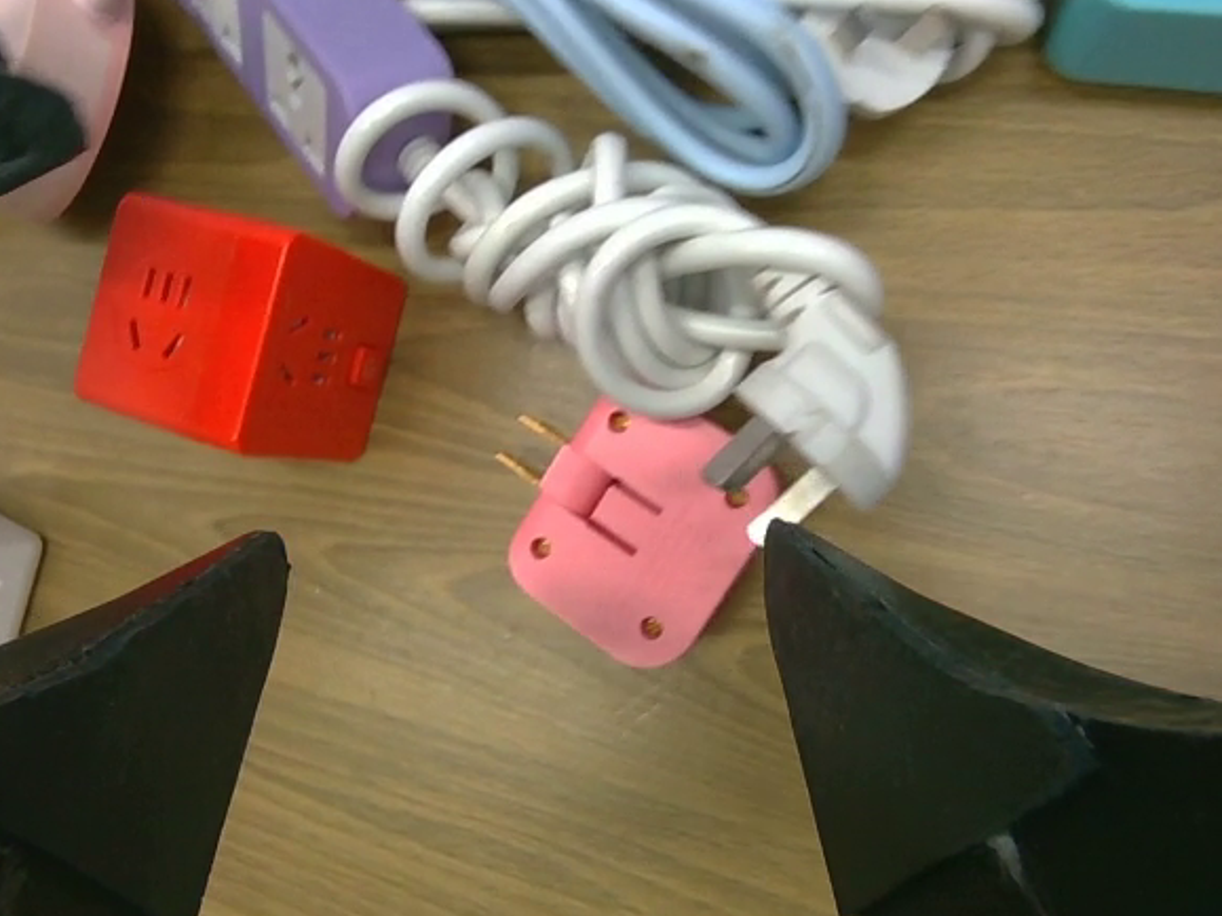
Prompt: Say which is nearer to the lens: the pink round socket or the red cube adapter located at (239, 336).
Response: The red cube adapter

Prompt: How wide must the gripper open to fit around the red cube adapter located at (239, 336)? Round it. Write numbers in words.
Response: Six centimetres

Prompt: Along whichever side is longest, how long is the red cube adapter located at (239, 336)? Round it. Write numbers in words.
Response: Eight centimetres

